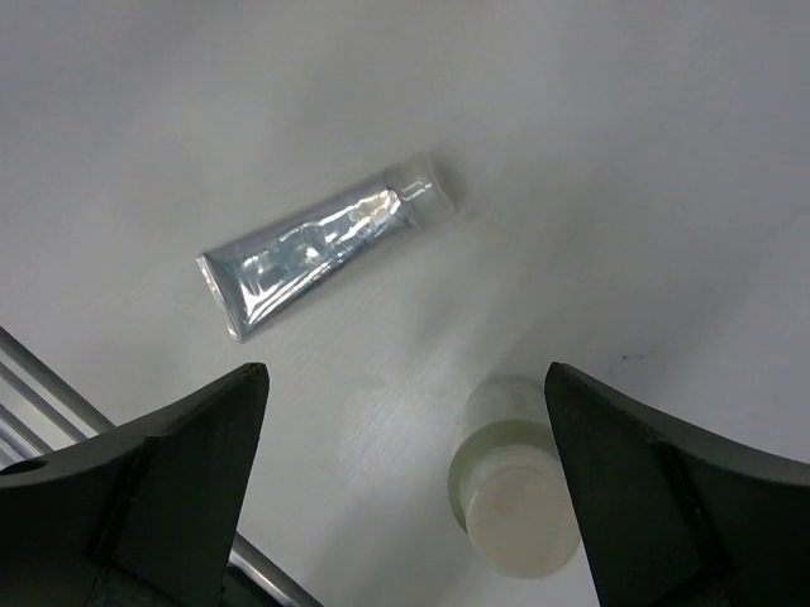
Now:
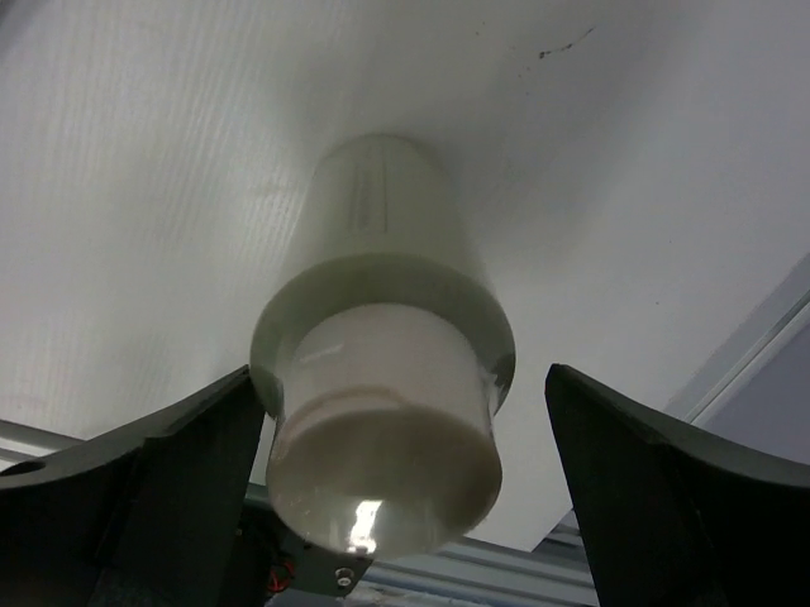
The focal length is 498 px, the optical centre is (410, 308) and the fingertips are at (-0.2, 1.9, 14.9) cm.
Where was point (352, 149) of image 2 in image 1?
[504, 383]
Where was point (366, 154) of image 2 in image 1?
[517, 388]
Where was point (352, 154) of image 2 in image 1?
[503, 384]
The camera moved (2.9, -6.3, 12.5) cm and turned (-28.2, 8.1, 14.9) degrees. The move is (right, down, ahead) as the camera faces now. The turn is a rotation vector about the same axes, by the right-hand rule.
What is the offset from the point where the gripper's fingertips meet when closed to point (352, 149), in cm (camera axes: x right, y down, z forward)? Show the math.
Same point in image 1: (504, 383)
Lens distortion: small
Corrected for the turn = (504, 383) rotated by (28.2, -8.1, -14.9) degrees = (419, 114)
Parallax in x = 419 − 352 = 67 px
Pixels from centre = 419 − 410 = 9 px
Depth = (focal length × move right − pixels from centre × move ahead) ÷ parallax = (498 × 2.9 − 9 × 12.5) ÷ 67 = (1444.2 − 112.5) ÷ 67 = 1331.7 ÷ 67 = 19.9 cm
Right of the camera = (x − centre x) × depth ÷ focal length = (352 − 410) × 19.9 ÷ 498 = -2.3 cm
Down from the camera = (y − centre y) × depth ÷ focal length = (149 − 308) × 19.9 ÷ 498 = -6.4 cm
From the fingertips = (right, down, depth) − fingertips = (-2.3, -6.4, 19.9) − (-0.2, 1.9, 14.9) = (-2.1, -8.3, 5.0) cm
Would the fingertips close on that exact spot? no
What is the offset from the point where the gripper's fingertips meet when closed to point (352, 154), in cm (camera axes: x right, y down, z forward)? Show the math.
Same point in image 1: (503, 384)
Lens distortion: small
Corrected for the turn = (503, 384) rotated by (28.2, -8.1, -14.9) degrees = (418, 116)
Parallax in x = 418 − 352 = 66 px
Pixels from centre = 418 − 410 = 8 px
Depth = (focal length × move right − pixels from centre × move ahead) ÷ parallax = (498 × 2.9 − 8 × 12.5) ÷ 66 = (1444.2 − 100) ÷ 66 = 1344.2 ÷ 66 = 20.4 cm
Right of the camera = (x − centre x) × depth ÷ focal length = (352 − 410) × 20.4 ÷ 498 = -2.4 cm
Down from the camera = (y − centre y) × depth ÷ focal length = (154 − 308) × 20.4 ÷ 498 = -6.3 cm
From the fingertips = (right, down, depth) − fingertips = (-2.4, -6.3, 20.4) − (-0.2, 1.9, 14.9) = (-2.2, -8.2, 5.5) cm
Would the fingertips close on that exact spot? no
